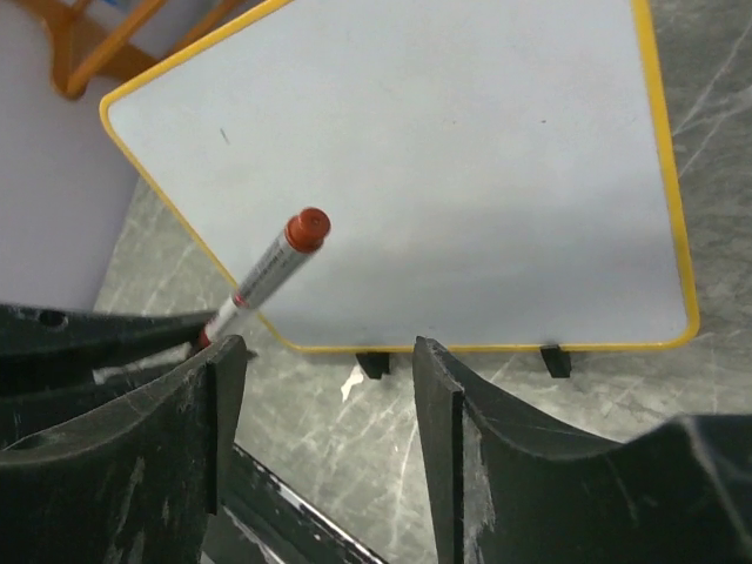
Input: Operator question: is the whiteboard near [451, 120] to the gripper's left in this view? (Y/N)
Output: N
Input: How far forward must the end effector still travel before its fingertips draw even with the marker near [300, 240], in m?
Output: About 0.009 m, forward only.
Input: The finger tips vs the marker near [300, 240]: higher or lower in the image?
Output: In the image, the finger tips appear lower than the marker near [300, 240].
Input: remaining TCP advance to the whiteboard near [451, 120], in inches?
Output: Roughly 6.2 in ahead of the tips.
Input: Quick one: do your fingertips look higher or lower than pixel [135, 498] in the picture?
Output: In the picture, the fingertips appear higher than pixel [135, 498].
